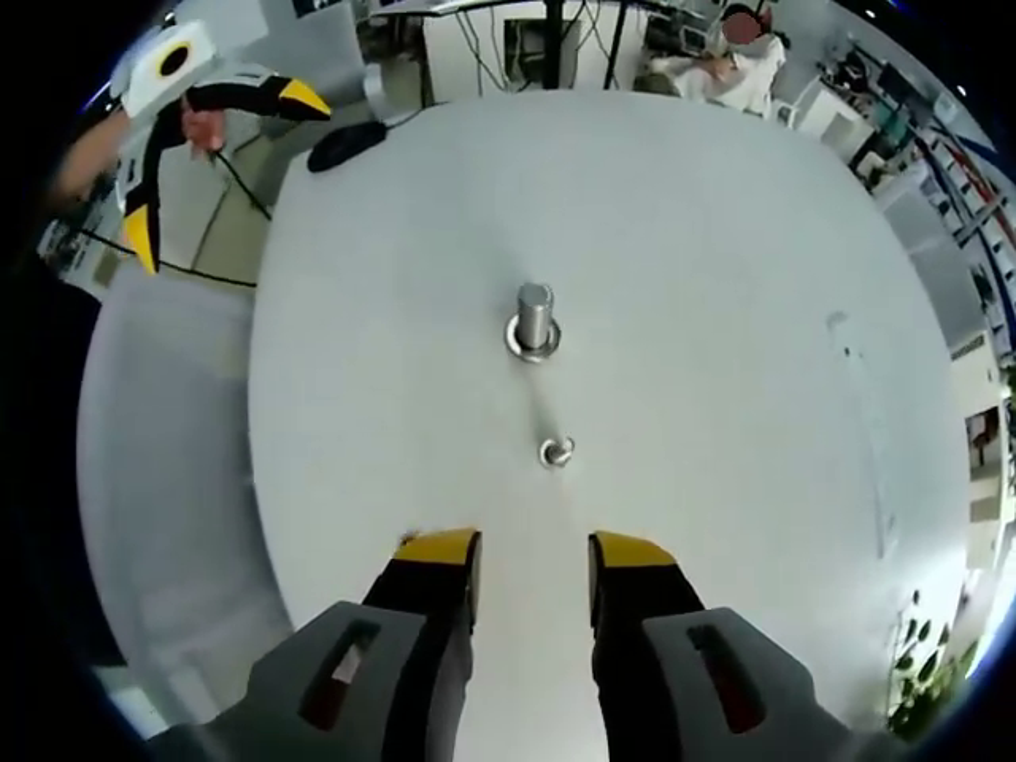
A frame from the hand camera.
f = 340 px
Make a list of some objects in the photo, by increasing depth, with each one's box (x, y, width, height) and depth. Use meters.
silver metal bolt: [505, 283, 55, 81], 0.200 m
silver metal bolt: [538, 437, 37, 31], 0.212 m
metal ring: [505, 313, 57, 51], 0.216 m
black computer mouse: [306, 122, 81, 51], 0.284 m

